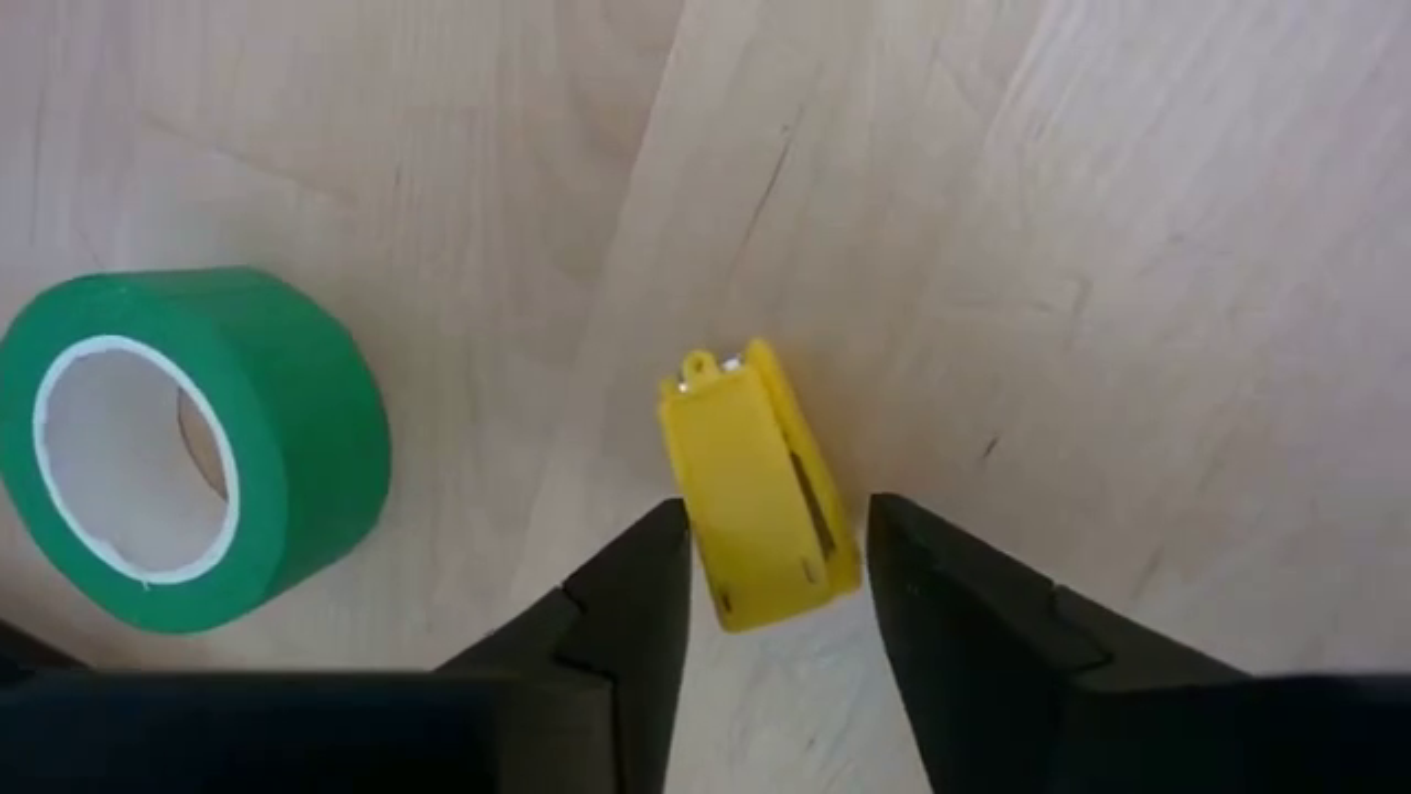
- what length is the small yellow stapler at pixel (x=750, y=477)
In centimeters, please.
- 3.7 centimeters
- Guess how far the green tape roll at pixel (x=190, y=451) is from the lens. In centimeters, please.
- 14.5 centimeters
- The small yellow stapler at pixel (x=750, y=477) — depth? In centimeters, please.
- 9.9 centimeters
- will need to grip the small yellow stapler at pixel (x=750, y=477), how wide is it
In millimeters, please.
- 22 millimeters
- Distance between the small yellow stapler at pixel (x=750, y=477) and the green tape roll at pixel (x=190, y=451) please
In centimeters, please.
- 12.1 centimeters
